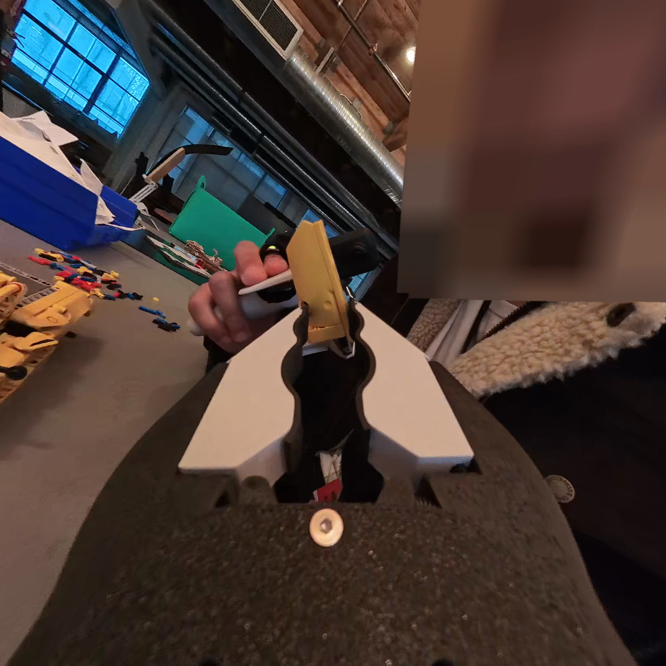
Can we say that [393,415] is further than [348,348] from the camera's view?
No

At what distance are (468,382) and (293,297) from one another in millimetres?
173

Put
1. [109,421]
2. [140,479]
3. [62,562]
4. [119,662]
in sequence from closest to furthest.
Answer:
[119,662] → [140,479] → [62,562] → [109,421]

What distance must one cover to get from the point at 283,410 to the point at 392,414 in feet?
0.10

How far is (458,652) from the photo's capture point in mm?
38

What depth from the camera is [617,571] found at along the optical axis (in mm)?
145

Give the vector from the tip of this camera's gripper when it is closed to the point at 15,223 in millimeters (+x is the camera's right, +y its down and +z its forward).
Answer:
(-453, -142, 246)

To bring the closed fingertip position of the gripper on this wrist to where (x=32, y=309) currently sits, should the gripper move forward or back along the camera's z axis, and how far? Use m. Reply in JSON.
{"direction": "forward", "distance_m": 0.042}

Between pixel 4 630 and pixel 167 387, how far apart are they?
0.20m

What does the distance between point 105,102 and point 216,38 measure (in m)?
2.44

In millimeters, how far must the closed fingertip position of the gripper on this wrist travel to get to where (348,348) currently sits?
30

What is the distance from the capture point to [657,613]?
5.37 inches

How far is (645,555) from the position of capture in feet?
0.46

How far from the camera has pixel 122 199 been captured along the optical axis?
58.2 centimetres

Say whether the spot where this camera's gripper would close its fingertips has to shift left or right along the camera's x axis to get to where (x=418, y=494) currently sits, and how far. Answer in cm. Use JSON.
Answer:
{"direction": "right", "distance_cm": 2.0}

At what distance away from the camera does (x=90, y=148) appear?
4.61 meters

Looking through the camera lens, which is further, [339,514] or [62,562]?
[62,562]

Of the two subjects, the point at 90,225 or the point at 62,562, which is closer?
the point at 62,562

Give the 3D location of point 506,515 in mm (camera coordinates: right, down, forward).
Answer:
(34, 36, 55)

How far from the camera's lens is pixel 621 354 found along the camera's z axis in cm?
18.7

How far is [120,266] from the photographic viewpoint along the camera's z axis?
1.721 feet

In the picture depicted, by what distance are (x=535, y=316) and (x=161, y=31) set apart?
6847 millimetres

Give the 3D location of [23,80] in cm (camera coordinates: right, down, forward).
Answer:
(-441.2, -359.7, 397.8)

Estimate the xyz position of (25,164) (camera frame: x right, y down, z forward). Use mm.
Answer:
(-421, -231, 382)

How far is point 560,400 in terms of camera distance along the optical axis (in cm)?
20.1

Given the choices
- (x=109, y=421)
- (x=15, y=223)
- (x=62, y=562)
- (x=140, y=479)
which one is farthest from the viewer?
(x=15, y=223)

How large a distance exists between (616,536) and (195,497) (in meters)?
0.21
